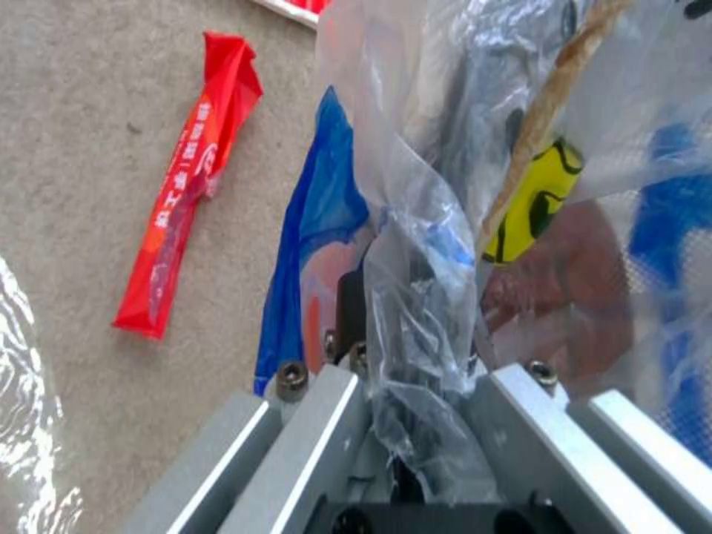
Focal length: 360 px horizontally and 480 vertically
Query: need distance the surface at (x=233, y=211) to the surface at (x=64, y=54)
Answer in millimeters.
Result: 173 millimeters.
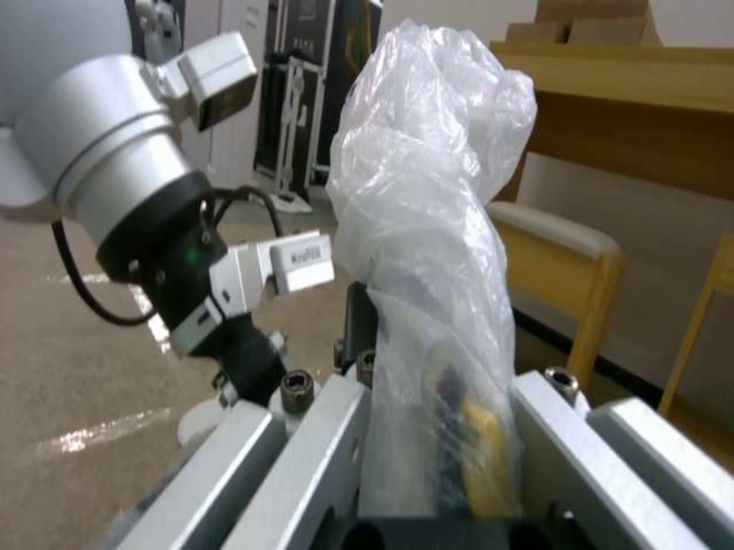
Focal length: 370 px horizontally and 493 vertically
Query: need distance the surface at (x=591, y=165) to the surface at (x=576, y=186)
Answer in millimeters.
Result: 88 millimeters.
